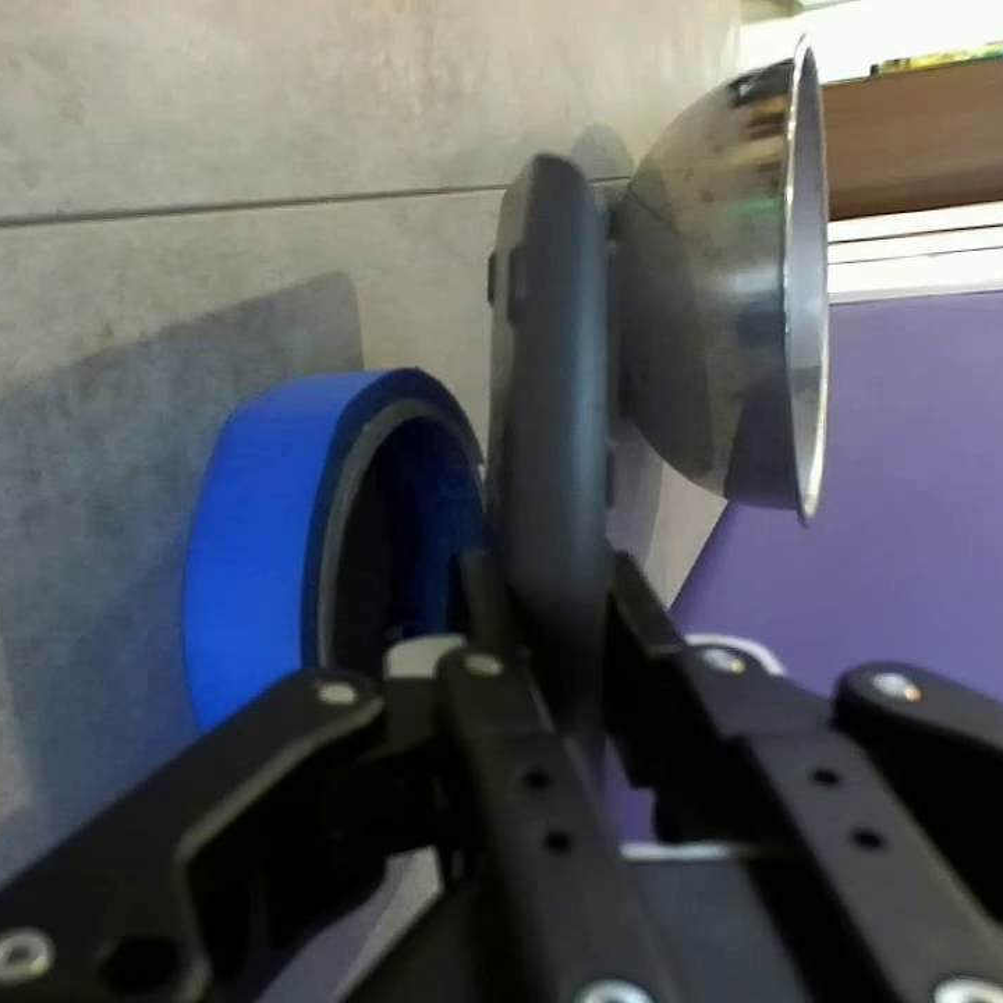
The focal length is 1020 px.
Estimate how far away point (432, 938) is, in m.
0.09
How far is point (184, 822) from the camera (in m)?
0.10
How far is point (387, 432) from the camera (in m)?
0.20
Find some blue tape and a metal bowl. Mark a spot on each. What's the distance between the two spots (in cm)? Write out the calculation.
Blue tape: pixel (344, 433), depth: about 18.5 cm
Metal bowl: pixel (722, 211), depth: about 37.3 cm
Offset across the image: about 16.6 cm
Depth offset = 37.3 - 18.5 = 18.8 cm
Distance = sqrt(offset across the image^2 + depth offset^2) = sqrt(16.6^2 + 18.8^2) = 25.1 cm
